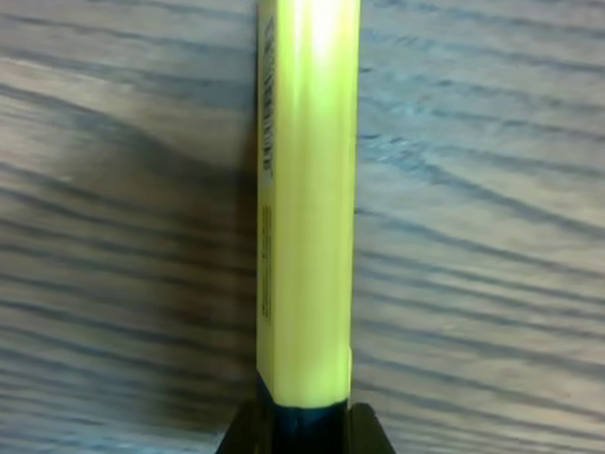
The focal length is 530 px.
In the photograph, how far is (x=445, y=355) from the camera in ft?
0.374

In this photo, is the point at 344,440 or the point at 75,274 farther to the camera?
the point at 75,274

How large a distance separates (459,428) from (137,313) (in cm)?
7.4

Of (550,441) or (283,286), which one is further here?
(550,441)

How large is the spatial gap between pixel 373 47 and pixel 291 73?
0.120ft

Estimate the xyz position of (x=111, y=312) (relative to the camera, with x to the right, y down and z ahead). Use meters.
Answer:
(-0.039, 0.017, 0.107)

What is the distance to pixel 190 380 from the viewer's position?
4.31 inches

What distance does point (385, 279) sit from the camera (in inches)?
4.41

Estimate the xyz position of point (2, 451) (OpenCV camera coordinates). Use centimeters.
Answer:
(-6.1, 4.6, 10.7)

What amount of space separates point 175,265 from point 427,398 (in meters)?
0.061

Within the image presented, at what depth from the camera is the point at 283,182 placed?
81 millimetres

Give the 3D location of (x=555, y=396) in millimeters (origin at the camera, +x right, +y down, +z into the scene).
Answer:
(58, 39, 117)

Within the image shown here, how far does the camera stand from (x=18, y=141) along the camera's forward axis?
104mm

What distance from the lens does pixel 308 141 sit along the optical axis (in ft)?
0.262

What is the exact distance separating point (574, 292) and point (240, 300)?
0.244 ft

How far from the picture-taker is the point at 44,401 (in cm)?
10.7

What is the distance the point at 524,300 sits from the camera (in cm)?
11.5

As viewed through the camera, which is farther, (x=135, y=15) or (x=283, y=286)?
(x=135, y=15)

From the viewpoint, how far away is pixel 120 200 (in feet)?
0.348

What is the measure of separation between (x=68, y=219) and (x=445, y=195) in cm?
7.7
